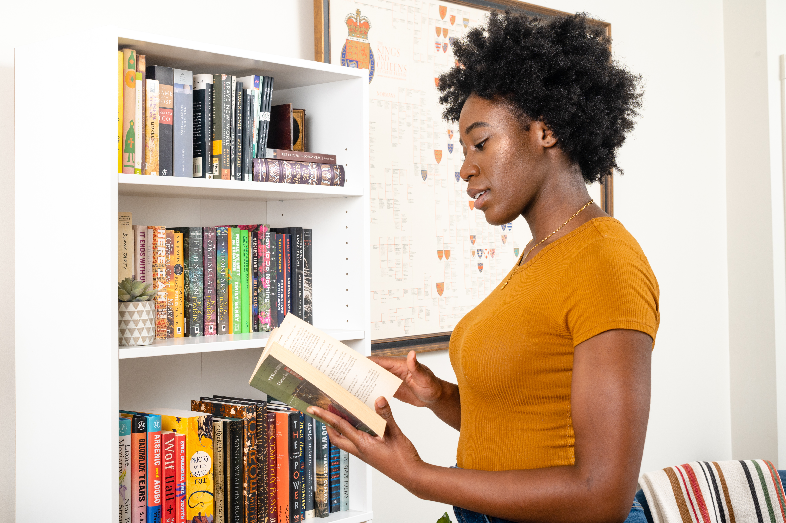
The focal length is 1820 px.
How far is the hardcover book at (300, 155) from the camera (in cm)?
353.0
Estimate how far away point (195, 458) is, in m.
3.356
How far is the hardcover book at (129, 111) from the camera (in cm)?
328.5
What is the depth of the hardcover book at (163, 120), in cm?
335.2
